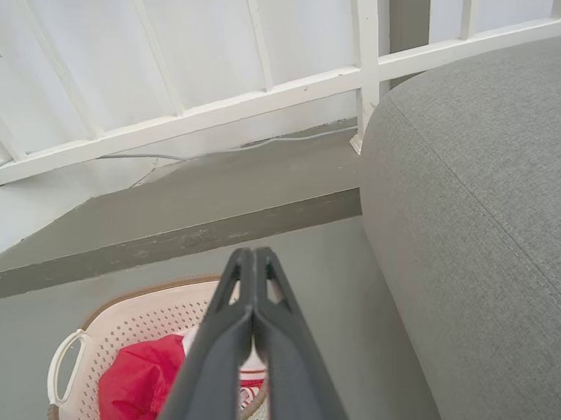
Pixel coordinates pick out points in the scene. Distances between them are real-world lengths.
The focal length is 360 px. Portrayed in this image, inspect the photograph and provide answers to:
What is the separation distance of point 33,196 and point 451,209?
892 mm

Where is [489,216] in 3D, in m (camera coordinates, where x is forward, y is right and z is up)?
(0.270, 0.148, -0.005)

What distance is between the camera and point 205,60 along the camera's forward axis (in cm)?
90.3

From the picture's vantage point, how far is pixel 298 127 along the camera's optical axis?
102.0cm

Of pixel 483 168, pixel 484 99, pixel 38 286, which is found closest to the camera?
pixel 483 168

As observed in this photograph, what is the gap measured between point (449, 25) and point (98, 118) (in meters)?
0.89

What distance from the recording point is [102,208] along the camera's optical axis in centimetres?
85.4

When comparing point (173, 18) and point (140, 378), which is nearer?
point (140, 378)

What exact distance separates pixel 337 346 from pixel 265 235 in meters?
0.30

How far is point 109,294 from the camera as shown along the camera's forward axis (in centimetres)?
70.7

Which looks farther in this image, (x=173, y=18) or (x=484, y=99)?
(x=173, y=18)

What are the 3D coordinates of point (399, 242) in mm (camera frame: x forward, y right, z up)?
(389, 125, -35)

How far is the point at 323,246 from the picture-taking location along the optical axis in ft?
2.32

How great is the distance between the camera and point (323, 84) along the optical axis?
2.405 ft

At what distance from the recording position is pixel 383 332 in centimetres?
53.6

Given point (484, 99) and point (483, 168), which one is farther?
point (484, 99)

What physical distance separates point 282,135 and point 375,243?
1.790 feet

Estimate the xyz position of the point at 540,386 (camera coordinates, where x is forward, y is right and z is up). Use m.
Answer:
(0.204, 0.145, -0.098)

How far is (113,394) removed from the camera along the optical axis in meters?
0.43

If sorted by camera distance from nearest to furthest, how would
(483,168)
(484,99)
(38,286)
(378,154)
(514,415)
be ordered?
(514,415)
(483,168)
(484,99)
(378,154)
(38,286)

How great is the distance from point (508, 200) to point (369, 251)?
415mm

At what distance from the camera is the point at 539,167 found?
270mm

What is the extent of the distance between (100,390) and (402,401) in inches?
15.66
